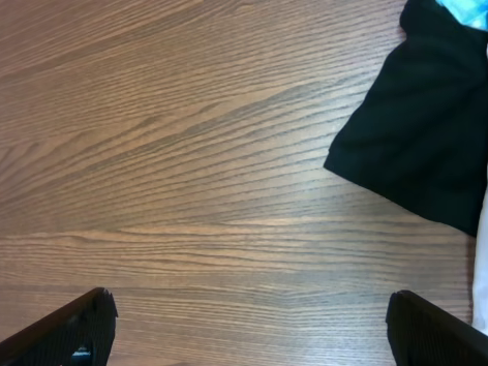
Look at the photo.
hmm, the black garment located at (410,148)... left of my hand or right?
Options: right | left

right

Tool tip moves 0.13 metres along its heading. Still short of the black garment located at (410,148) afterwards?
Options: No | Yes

Yes

